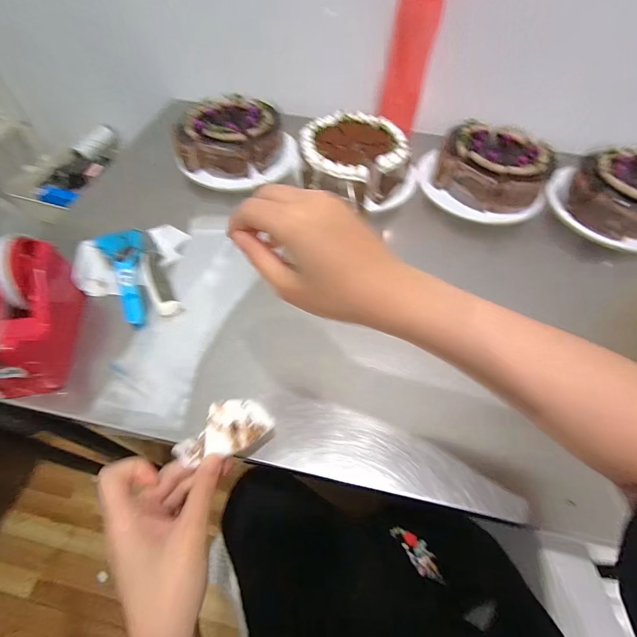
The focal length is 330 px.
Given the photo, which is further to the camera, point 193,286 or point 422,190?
point 422,190

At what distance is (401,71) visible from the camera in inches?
21.94

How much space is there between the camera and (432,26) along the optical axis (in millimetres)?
500

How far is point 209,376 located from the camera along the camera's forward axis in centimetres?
38.0

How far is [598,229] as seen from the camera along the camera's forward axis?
519mm

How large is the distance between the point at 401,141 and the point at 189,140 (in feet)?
1.135

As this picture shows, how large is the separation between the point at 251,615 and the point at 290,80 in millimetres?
1308

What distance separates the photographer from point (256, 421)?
0.294 meters

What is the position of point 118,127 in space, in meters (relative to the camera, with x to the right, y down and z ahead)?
(-0.606, -0.577, 1.008)

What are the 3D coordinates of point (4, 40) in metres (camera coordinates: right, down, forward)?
(-0.721, -0.637, 0.765)

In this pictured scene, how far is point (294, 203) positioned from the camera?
0.649 ft

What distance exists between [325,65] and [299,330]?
1.026 metres

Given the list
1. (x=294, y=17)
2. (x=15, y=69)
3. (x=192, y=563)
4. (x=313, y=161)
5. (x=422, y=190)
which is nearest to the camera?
(x=192, y=563)

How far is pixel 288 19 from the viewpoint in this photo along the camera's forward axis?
960mm

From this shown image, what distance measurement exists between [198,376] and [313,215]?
0.262 m

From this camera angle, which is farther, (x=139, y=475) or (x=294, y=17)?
(x=294, y=17)

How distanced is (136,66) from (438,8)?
0.893m

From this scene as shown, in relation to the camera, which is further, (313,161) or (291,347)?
(313,161)

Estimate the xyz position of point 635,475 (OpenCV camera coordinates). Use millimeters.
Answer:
(192, 95, 202)

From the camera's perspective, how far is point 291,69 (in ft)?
3.434

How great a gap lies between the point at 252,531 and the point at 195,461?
288mm

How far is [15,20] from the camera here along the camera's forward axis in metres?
0.766

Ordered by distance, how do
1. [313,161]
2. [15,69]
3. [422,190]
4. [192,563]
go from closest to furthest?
[192,563]
[313,161]
[422,190]
[15,69]
